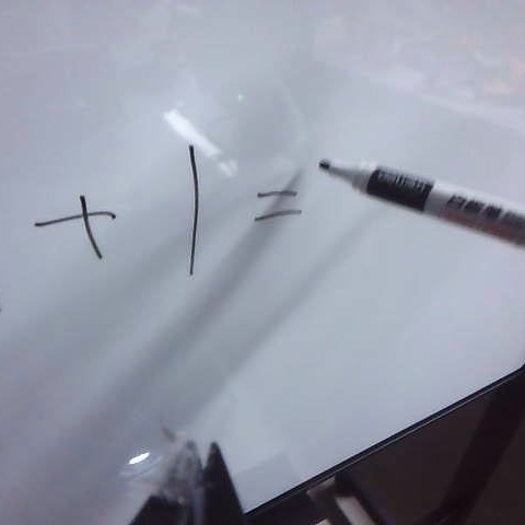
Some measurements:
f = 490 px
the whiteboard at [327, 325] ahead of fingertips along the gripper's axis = 22.0 cm
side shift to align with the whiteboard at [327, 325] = Right by 6.3 cm
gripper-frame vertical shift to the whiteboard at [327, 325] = Down by 12.7 cm
